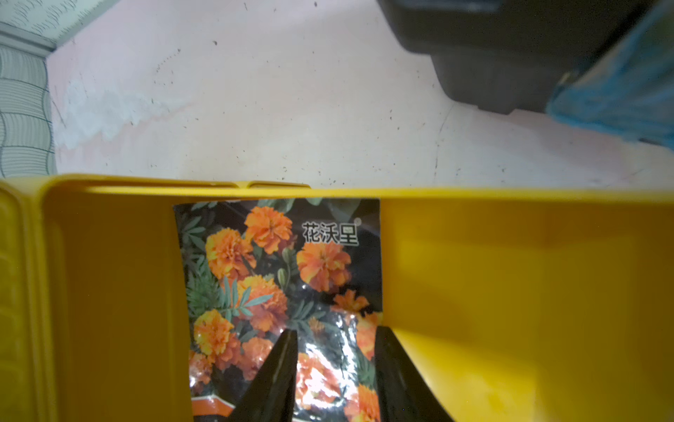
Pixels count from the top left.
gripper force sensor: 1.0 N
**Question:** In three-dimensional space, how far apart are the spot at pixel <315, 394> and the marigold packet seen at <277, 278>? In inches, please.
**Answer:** Best guess: 2.1 inches.

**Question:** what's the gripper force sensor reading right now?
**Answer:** the gripper force sensor reads 1.0 N.

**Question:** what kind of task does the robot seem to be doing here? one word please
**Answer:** picking

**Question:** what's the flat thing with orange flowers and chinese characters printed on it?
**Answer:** it looks like a packet of marigold seeds.

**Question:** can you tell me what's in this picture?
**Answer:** a gripper with dark fingers is over a yellow container holding a packet printed with orange flowers, with a pale surface and a dark object behind it.

